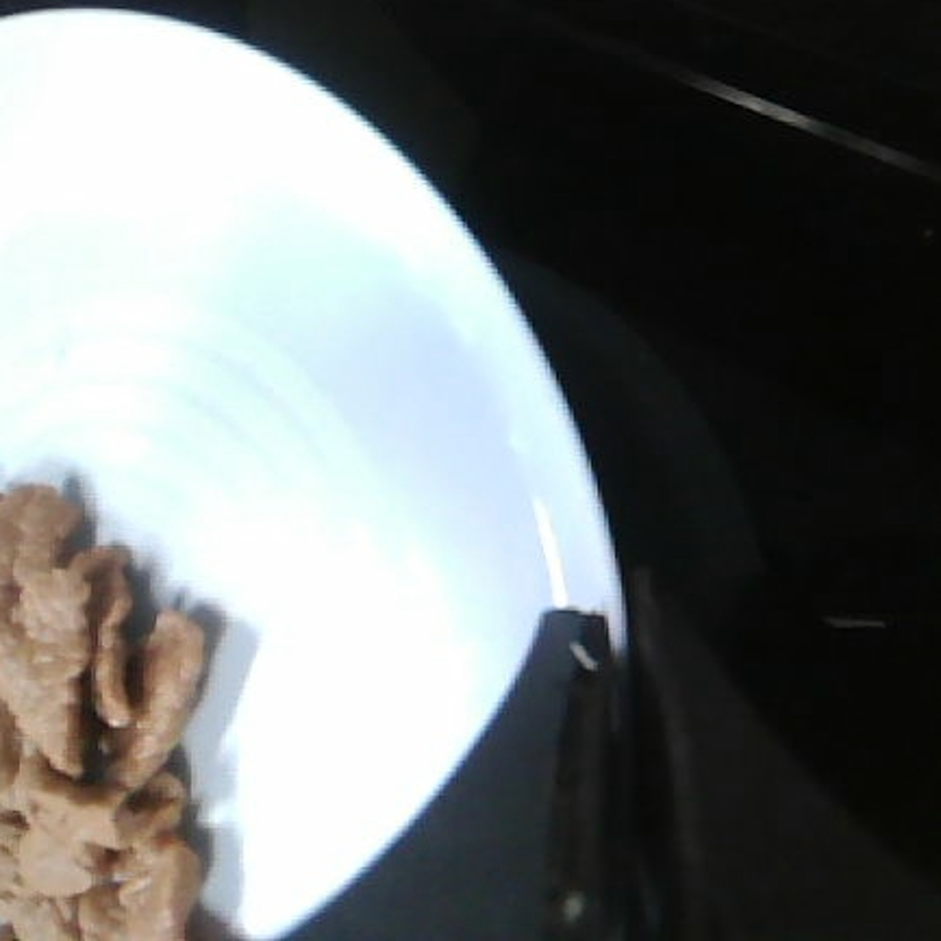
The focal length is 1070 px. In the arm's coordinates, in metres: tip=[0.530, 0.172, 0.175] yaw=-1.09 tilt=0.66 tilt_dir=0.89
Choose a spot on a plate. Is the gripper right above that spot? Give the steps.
Plate: pixel (201, 309)
Going straight down, the gripper lands at: (719, 677)
Offset right in the picture: about -0.061 m
Offset up in the picture: about 0.051 m
Picture right, in the arm's axes = (cos(yaw), sin(yaw)) = (cos(-1.09), sin(-1.09)) = (0.462, -0.887)
Picture up, in the arm's axes = (-sin(yaw), cos(yaw)) = (0.887, 0.462)
Move = offset right * picture right + offset up * picture up = -0.061 * (0.462, -0.887) + 0.051 * (0.887, 0.462) = (0.017, 0.078) m
Target = tip + move = (0.530, 0.172) + (0.017, 0.078) = (0.547, 0.250) m
Length of the move = sqrt(0.017^2 + 0.078^2) = 0.080 m
Lined up (within 0.02 m)? 0.080 >= 0.02, so no
